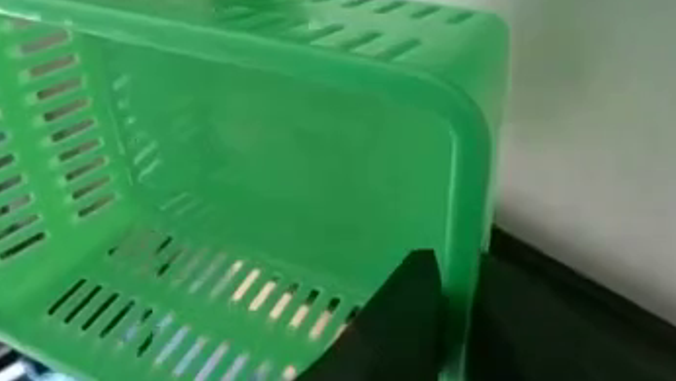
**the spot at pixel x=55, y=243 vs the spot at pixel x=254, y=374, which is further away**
spot at pixel x=55, y=243

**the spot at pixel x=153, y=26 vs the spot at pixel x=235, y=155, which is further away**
spot at pixel x=235, y=155

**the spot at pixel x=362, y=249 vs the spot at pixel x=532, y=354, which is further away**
spot at pixel x=362, y=249

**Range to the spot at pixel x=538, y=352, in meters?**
0.07

